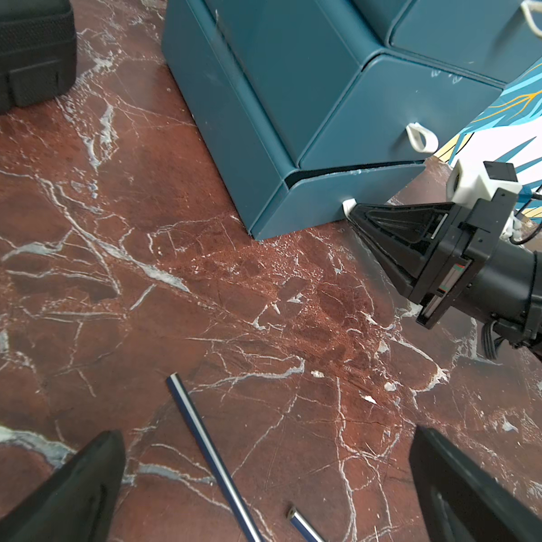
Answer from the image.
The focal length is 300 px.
Query: how much do i slide the jaws over and up or down so they're lined up on the bottom drawer located at x=350, y=190
(in centimetres)
Result: right: 7.1, up: 2.7
Query: Along the viewing direction, how far away is the bottom drawer located at x=350, y=190 (centimetres)? Just the number.
Result: 26.0
